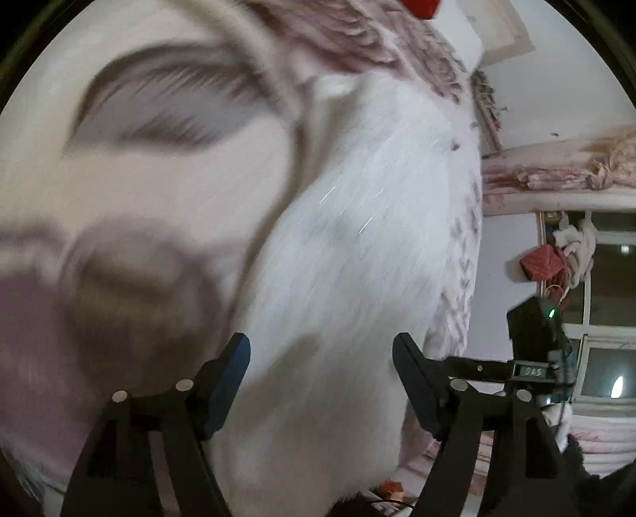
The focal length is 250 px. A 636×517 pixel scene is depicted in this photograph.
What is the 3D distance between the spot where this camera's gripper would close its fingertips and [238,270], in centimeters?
7.0

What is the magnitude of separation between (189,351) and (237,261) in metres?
0.069

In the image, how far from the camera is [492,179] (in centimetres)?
137.1

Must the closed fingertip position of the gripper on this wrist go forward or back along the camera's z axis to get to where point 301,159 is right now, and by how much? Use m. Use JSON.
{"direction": "forward", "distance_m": 0.056}

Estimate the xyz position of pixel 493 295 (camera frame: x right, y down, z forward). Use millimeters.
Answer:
(1160, 171, 1311)

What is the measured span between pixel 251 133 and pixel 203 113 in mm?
41

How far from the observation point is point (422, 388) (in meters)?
0.077

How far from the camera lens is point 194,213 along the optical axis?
13.7cm

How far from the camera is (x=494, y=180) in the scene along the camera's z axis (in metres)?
1.361

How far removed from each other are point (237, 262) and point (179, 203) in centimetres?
5.7

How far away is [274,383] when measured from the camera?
0.140m

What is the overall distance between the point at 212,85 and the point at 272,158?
0.264 feet

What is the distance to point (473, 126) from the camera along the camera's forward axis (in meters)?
0.685

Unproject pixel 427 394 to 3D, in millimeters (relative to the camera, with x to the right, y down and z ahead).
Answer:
(39, 45, 73)

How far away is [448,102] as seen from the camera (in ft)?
1.657

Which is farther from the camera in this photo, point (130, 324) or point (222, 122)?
point (222, 122)

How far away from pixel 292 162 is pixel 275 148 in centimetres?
1.8

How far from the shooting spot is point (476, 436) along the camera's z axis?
44mm

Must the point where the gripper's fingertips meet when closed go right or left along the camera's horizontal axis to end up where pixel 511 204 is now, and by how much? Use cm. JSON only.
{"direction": "right", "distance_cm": 135.7}

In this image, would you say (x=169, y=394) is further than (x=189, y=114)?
No

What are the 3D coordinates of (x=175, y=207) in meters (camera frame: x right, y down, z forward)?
(-0.090, -0.039, 0.128)

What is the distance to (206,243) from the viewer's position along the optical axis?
0.469ft

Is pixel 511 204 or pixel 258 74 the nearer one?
pixel 258 74

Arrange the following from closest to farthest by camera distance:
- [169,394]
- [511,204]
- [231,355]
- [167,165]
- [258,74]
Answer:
[169,394]
[231,355]
[167,165]
[258,74]
[511,204]

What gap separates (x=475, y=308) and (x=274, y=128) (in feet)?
5.488

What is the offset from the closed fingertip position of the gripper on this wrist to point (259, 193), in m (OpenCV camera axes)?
(-0.043, -0.090, 0.036)

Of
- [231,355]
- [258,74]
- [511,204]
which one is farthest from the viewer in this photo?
[511,204]
